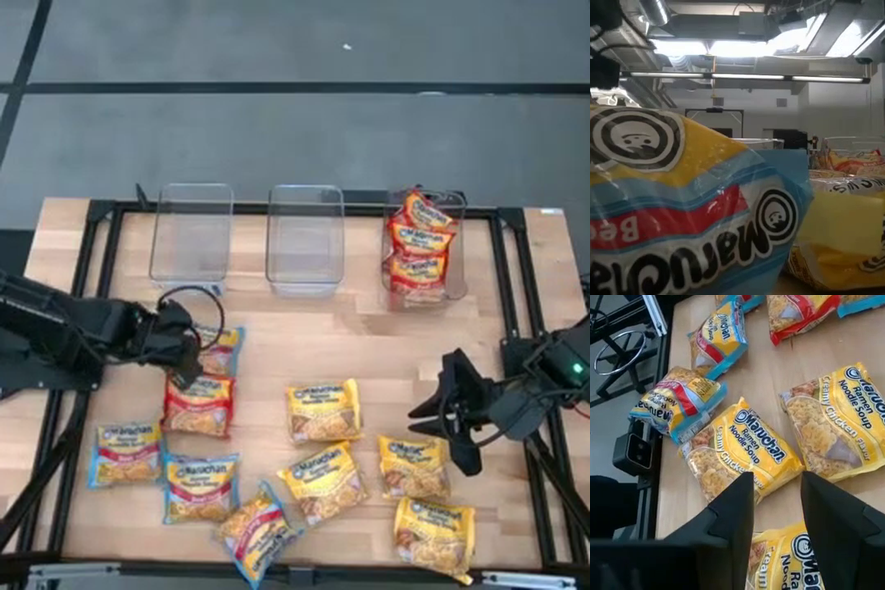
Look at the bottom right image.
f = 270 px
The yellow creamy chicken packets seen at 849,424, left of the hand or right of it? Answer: right
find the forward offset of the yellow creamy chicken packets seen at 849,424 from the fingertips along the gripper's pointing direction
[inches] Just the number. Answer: 6.9
